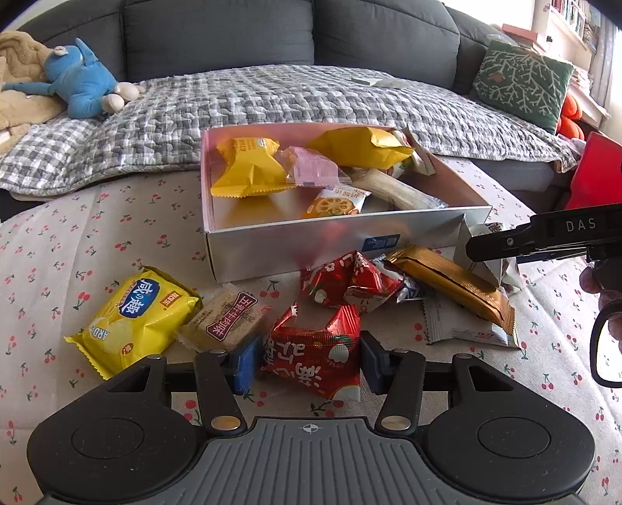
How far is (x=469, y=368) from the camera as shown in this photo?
0.079 meters

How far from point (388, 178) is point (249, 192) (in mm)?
139

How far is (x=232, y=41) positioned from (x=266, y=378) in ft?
2.704

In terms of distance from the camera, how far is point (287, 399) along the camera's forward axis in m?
0.149

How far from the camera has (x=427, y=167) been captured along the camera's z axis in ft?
0.997

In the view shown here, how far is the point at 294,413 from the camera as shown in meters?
0.143

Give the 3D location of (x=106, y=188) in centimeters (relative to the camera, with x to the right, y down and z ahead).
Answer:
(-25.2, -9.8, 28.2)

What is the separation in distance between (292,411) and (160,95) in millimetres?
594

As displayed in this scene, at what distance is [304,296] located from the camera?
7.00 inches

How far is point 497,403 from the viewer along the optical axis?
0.059 meters

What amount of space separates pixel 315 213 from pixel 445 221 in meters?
0.112

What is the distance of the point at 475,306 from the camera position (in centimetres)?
17.4

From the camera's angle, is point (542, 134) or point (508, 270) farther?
point (542, 134)

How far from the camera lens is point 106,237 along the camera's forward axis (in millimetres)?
228

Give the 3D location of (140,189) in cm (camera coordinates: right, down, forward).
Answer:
(-20.0, -9.2, 28.8)

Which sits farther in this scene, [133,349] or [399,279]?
[399,279]

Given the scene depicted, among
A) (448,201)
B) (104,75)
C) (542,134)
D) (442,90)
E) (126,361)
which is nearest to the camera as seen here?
(126,361)

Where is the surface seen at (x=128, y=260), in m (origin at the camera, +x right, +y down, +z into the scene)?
(-0.156, -0.007, 0.212)

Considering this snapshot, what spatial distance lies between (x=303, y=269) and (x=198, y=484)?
177 millimetres

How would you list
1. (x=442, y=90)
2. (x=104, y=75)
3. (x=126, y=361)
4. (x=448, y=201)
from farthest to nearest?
(x=442, y=90)
(x=104, y=75)
(x=448, y=201)
(x=126, y=361)

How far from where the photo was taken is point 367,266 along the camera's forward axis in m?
0.168

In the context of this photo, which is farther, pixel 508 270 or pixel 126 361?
pixel 508 270

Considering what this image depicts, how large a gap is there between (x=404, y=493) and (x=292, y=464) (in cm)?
2.3
